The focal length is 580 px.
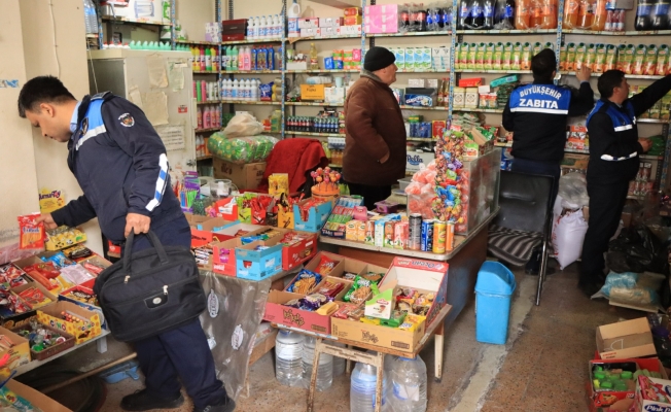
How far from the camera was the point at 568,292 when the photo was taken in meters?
5.01

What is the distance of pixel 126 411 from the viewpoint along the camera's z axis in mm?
3201

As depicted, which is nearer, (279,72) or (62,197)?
(62,197)

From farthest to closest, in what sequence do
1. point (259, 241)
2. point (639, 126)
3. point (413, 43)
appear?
point (413, 43), point (639, 126), point (259, 241)

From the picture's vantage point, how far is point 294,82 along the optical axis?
25.4ft

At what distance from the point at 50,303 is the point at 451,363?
2434 millimetres

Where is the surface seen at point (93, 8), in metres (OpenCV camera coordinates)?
(-2.40, -1.95, 5.75)

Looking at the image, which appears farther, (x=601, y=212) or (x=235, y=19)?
(x=235, y=19)

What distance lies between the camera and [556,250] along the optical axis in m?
5.55

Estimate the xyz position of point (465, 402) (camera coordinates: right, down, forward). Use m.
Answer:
(0.74, 1.11, 3.30)

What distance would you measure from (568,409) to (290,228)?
195 cm

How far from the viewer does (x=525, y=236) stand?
14.8ft

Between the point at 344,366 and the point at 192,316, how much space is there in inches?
46.3

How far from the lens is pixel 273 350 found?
12.7 feet

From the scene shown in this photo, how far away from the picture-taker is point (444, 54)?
6320mm

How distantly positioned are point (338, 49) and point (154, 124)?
3089 millimetres

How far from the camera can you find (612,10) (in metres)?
5.49

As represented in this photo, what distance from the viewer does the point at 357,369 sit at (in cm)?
313

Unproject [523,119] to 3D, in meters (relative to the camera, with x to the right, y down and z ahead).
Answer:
(1.69, -0.77, 5.23)

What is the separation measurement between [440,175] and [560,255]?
2554 mm

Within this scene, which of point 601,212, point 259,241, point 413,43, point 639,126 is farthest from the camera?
point 413,43

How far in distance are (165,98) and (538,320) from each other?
11.8 feet

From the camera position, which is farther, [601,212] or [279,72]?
[279,72]
